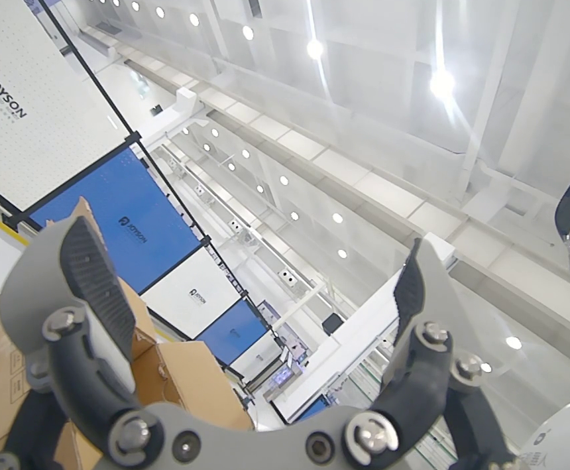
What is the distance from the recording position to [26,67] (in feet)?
5.63

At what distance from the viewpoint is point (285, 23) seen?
22.081 ft

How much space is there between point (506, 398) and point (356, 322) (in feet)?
11.30

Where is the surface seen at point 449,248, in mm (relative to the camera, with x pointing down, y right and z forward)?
(293, 3493, 7049)

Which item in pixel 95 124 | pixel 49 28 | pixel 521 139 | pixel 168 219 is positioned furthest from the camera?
pixel 521 139

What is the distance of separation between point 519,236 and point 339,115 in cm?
446.6

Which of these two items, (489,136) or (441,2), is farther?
(489,136)

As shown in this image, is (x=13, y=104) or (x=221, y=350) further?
(x=221, y=350)

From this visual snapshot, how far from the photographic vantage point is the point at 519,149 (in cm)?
545.5

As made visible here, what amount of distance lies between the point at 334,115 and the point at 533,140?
3915 mm

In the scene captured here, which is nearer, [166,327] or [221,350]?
[166,327]

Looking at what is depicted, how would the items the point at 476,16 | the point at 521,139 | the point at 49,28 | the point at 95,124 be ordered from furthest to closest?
the point at 521,139, the point at 476,16, the point at 95,124, the point at 49,28

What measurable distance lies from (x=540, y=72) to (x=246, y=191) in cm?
740.7

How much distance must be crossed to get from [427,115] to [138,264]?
591.6cm

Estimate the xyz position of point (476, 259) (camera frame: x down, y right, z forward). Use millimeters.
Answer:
(495, 3862, 6724)

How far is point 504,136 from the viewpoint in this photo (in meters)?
5.57

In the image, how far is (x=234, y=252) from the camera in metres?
8.91

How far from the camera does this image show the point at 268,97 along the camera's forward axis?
850.5cm

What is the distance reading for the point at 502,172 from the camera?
6.06 m

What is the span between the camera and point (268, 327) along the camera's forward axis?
5870 millimetres

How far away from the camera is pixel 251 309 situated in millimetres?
5165

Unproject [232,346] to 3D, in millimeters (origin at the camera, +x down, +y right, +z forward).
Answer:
(1926, -901, 5457)

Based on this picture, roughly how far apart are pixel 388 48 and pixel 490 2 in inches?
71.15
